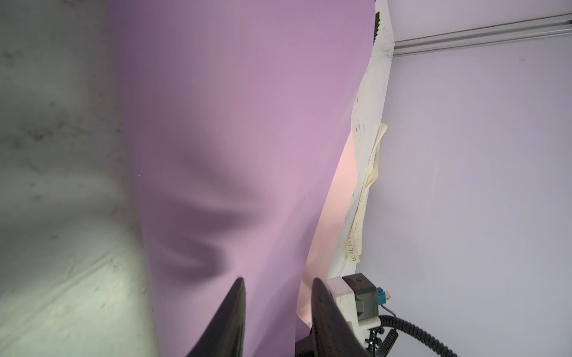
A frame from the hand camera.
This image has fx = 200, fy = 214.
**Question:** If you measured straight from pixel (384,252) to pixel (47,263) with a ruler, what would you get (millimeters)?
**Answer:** 761 millimeters

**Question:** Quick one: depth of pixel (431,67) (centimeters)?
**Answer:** 58.6 centimeters

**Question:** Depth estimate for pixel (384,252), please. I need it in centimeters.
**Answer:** 66.9 centimeters

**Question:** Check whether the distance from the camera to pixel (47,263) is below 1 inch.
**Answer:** no

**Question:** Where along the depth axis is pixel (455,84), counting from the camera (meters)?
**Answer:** 0.561 meters

